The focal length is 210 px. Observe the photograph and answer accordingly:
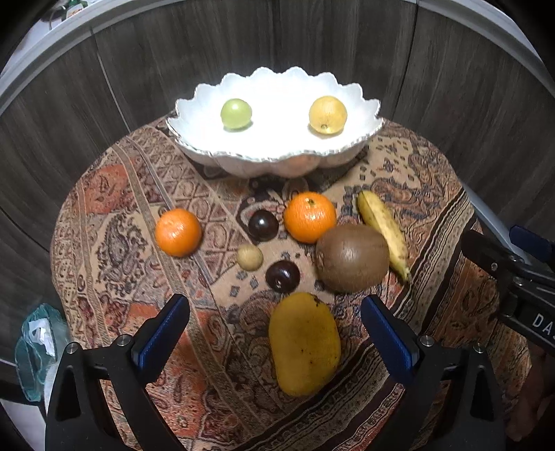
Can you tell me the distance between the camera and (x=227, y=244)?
20.1cm

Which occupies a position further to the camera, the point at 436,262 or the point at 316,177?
the point at 316,177

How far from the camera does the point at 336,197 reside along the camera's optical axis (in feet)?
0.74

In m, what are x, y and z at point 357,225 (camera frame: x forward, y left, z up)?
(0.159, -0.064, 0.008)

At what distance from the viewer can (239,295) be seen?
17.4cm

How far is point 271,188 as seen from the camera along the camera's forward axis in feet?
0.78

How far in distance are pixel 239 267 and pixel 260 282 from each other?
0.94 inches

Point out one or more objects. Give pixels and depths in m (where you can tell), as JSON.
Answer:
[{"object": "teal bag", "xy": [38, 343]}, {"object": "banana", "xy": [383, 231]}, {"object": "kiwi", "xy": [352, 257], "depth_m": 0.143}, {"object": "white scalloped bowl", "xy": [194, 115], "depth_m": 0.264}, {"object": "small tan fruit", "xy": [250, 257], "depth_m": 0.176}, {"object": "mango", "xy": [304, 349], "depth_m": 0.122}]

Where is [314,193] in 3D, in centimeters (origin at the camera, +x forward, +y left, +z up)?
(18.6, -3.5, 3.7)

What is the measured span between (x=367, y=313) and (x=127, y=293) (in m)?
0.21

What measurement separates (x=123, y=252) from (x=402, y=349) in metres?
0.26

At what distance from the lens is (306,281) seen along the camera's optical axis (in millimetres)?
179

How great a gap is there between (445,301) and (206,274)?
0.24 metres

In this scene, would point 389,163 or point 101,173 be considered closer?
point 389,163

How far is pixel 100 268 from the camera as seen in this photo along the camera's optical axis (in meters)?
0.18

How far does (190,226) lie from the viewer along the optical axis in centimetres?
18.0

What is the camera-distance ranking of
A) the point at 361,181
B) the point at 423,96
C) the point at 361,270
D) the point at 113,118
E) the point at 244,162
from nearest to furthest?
the point at 361,270, the point at 244,162, the point at 361,181, the point at 423,96, the point at 113,118

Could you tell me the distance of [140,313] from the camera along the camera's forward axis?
0.16 meters
